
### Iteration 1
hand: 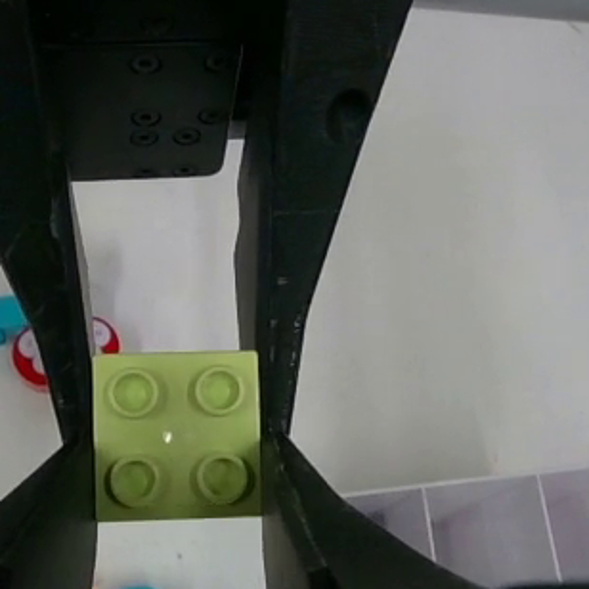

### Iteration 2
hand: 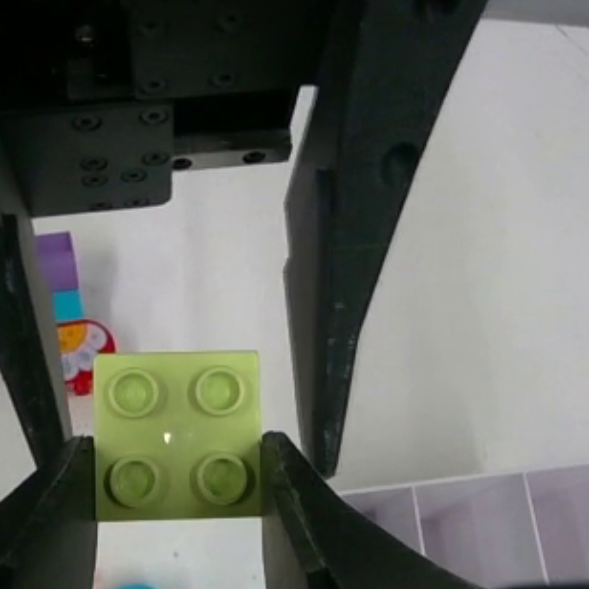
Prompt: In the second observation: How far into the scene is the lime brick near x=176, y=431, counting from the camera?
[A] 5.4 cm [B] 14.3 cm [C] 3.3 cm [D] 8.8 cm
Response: [B] 14.3 cm

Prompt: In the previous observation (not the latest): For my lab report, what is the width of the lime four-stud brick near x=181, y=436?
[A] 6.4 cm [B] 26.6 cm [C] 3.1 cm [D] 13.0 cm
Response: [C] 3.1 cm

